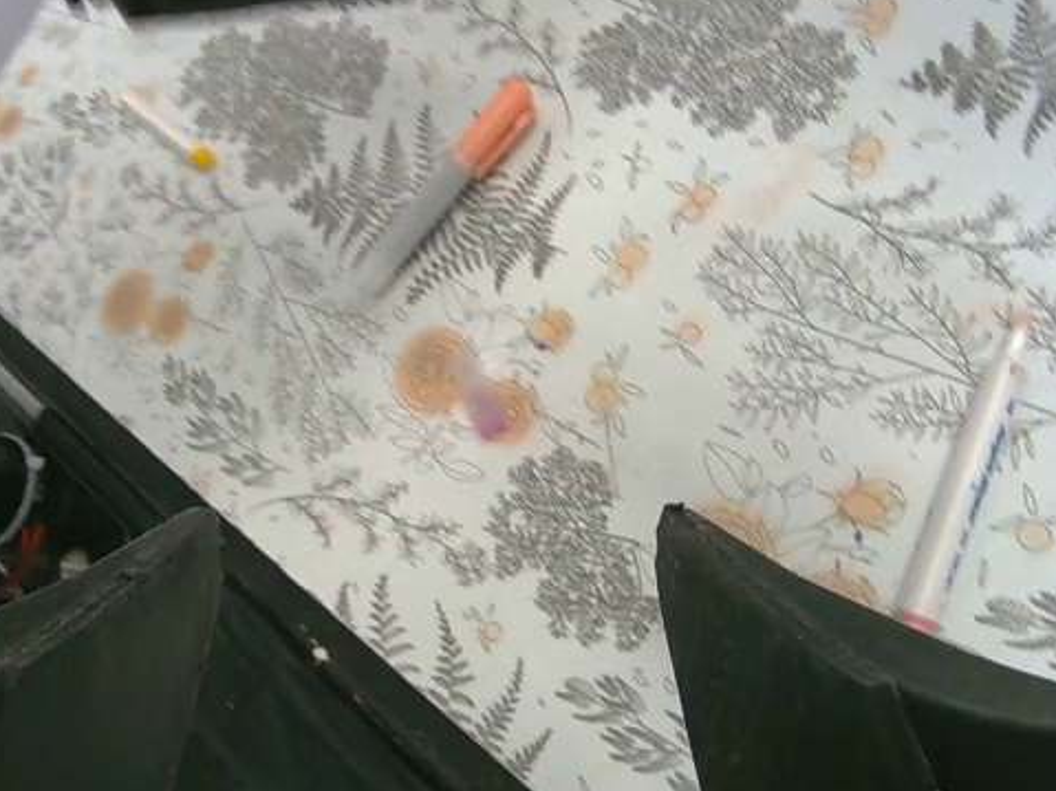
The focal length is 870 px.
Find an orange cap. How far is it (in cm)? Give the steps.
Position in the image: (505, 117)
Opposite edges: (467, 166), (530, 89)
Size in pixels = sqrt((530 - 467)^2 + (166 - 89)^2) = 99 px
Physical size: about 4.3 cm
Depth = focal length * physical size / size in pixels = 870 * 4.3 / 99 = 37.8 cm
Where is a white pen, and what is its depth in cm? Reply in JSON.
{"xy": [922, 596], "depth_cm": 26.6}
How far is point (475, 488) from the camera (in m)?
0.362
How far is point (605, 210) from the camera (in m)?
0.366
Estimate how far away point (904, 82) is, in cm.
32.0
